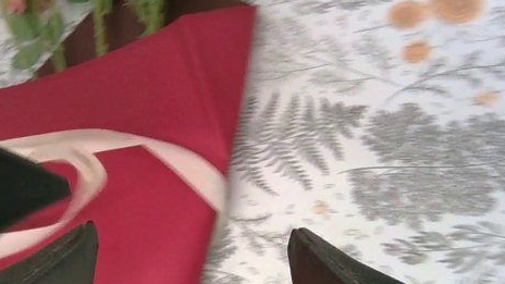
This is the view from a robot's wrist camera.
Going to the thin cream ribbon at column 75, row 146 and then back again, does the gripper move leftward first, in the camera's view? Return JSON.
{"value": "yes"}

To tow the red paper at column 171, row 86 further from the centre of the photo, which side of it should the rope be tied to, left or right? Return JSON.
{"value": "left"}

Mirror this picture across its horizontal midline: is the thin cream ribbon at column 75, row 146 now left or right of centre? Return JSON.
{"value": "left"}

